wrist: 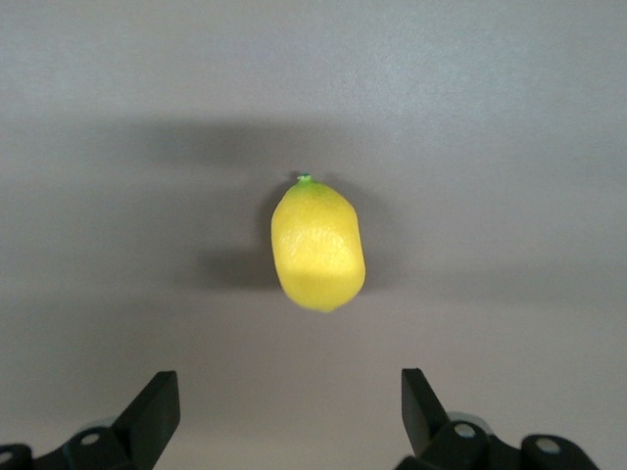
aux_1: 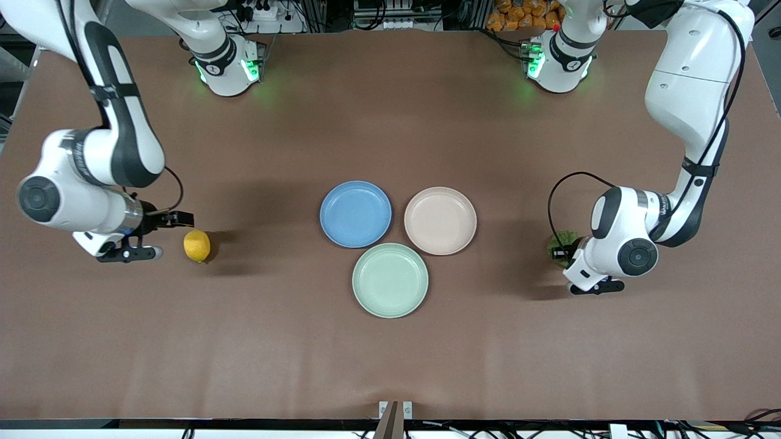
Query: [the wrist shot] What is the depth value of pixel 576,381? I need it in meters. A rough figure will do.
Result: 0.31 m
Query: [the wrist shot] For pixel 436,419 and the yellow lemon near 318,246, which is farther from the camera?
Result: the yellow lemon near 318,246
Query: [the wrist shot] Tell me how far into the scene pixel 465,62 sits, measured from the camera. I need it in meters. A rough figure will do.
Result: 0.23 m
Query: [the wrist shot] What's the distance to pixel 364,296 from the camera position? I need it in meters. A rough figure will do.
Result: 0.29 m
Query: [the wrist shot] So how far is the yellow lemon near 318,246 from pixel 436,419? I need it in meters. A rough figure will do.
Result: 0.13 m
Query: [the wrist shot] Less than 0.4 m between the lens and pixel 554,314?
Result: yes
